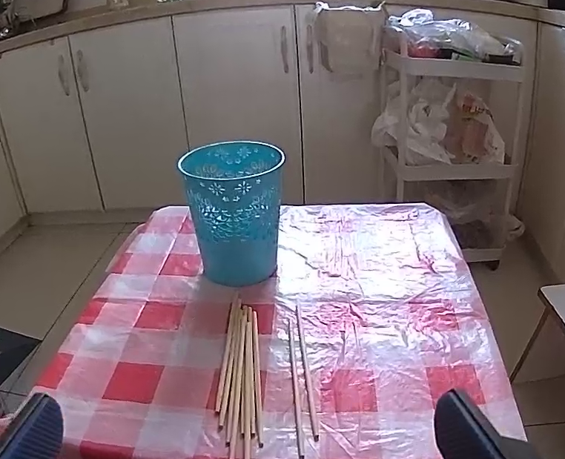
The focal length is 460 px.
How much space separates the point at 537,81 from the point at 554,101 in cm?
12.7

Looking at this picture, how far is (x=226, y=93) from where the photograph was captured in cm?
138.4

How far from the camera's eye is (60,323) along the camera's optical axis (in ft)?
3.900

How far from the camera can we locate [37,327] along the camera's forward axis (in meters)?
1.179

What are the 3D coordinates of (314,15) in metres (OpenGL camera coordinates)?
(0.094, 0.593, -1.168)

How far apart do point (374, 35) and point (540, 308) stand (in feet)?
2.839

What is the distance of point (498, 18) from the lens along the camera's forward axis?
116.5 cm

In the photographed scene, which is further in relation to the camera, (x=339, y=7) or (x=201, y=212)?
(x=339, y=7)

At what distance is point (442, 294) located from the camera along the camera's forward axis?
0.556m

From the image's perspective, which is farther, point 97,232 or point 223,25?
point 97,232

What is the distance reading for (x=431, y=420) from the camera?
0.387 m

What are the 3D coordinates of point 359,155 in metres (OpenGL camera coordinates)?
(0.244, 0.236, -1.427)

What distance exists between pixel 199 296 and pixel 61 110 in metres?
1.208

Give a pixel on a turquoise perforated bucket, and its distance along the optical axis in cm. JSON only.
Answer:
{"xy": [235, 223], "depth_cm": 54.3}

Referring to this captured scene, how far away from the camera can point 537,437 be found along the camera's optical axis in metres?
0.794

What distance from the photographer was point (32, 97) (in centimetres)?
142.2

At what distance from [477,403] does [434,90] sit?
893 mm

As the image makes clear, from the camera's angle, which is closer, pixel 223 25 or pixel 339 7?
pixel 339 7

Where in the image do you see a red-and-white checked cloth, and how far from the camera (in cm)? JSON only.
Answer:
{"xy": [157, 382], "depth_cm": 44.6}

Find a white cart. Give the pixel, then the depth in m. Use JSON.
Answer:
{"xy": [454, 145], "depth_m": 1.228}
